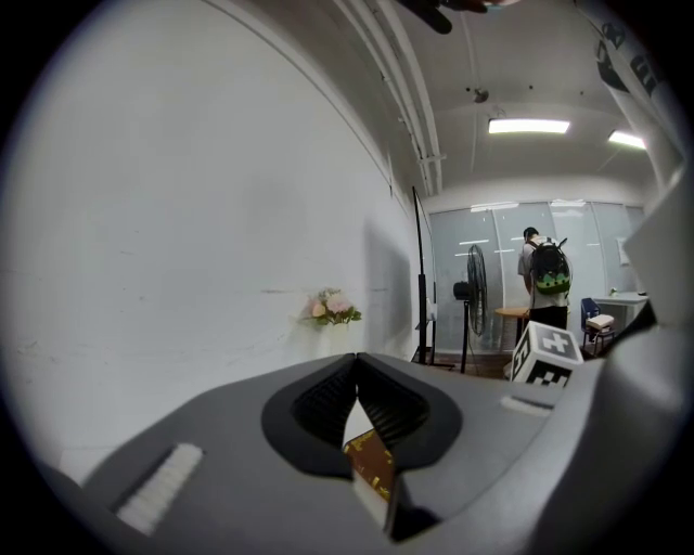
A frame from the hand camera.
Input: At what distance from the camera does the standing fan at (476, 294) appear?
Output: 1.131 meters
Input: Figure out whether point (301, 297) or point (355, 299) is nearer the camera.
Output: Point (301, 297)
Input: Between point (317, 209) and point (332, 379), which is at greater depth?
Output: Point (317, 209)
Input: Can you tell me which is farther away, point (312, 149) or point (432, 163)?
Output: Point (432, 163)
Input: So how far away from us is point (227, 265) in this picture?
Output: 0.332 meters
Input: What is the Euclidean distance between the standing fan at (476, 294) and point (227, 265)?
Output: 1.562 meters
